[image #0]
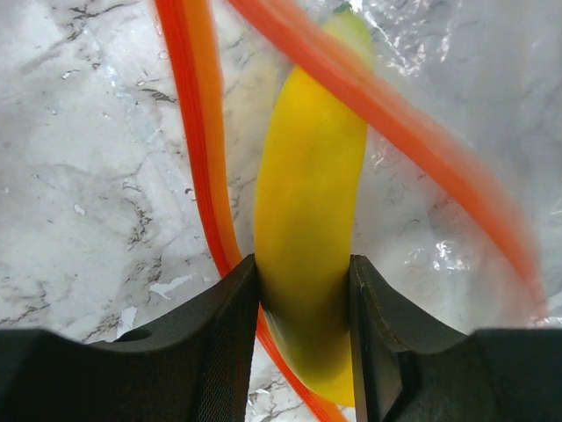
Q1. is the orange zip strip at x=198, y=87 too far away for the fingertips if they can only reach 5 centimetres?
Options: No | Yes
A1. Yes

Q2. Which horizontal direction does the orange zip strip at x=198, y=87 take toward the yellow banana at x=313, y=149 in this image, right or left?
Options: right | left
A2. right

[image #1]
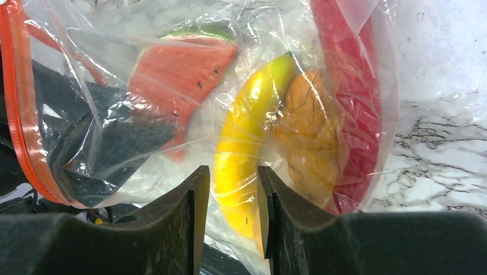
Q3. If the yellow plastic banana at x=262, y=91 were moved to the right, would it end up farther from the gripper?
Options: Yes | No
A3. Yes

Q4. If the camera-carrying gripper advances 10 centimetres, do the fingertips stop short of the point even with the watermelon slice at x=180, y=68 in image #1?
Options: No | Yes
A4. No

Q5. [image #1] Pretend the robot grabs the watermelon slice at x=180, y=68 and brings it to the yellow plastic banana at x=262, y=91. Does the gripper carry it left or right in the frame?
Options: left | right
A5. right

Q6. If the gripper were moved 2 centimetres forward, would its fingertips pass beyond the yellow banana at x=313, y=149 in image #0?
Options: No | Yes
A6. Yes

